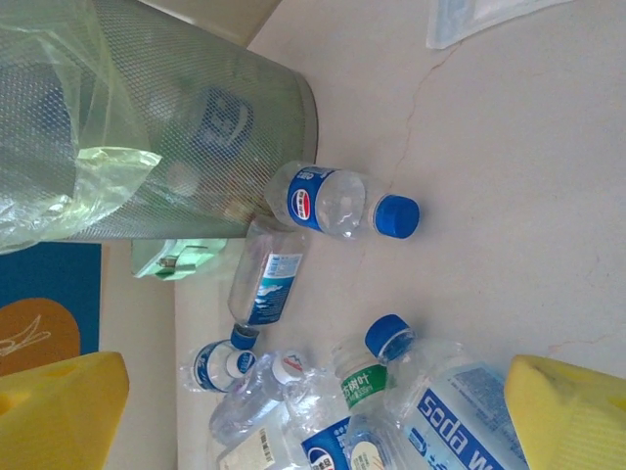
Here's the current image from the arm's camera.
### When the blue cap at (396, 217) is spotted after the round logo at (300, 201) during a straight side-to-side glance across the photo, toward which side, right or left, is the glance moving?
right

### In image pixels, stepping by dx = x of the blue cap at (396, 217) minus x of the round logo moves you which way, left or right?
right

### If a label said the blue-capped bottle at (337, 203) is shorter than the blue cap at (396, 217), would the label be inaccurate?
yes

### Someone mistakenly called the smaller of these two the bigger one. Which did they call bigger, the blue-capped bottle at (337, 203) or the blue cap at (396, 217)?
the blue cap

